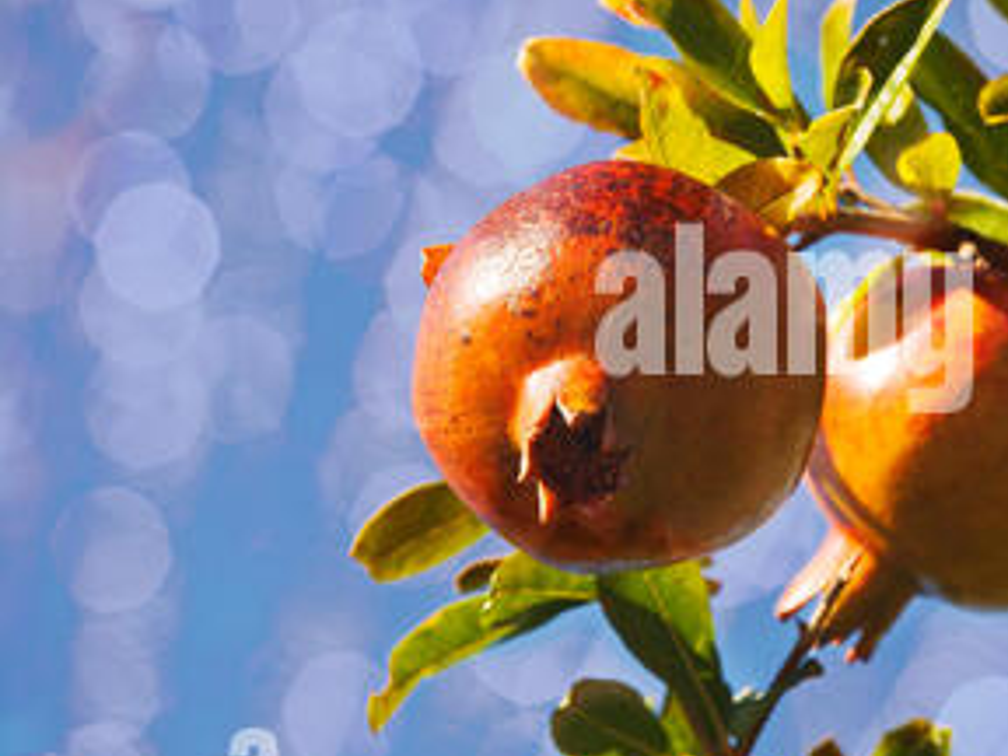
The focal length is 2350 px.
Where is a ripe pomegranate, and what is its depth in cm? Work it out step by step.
Location: (593, 407)
Opposite edges: (432, 250), (785, 495)
Span in pixels = sqrt((785 - 432)^2 + (495 - 250)^2) = 430 px
True span ≈ 7.3 cm
Depth = focal length * true span / span in pixels = 2350 * 7.3 / 430 = 39.9 cm
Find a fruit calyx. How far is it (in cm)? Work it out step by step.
Location: (568, 439)
Opposite edges: (565, 358), (568, 512)
Span in pixels = sqrt((568 - 565)^2 + (512 - 358)^2) = 154 px
True span ≈ 2.5 cm
Depth = focal length * true span / span in pixels = 2350 * 2.5 / 154 = 38.1 cm
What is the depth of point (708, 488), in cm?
39.9
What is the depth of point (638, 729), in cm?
54.9
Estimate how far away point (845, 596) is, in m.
0.49
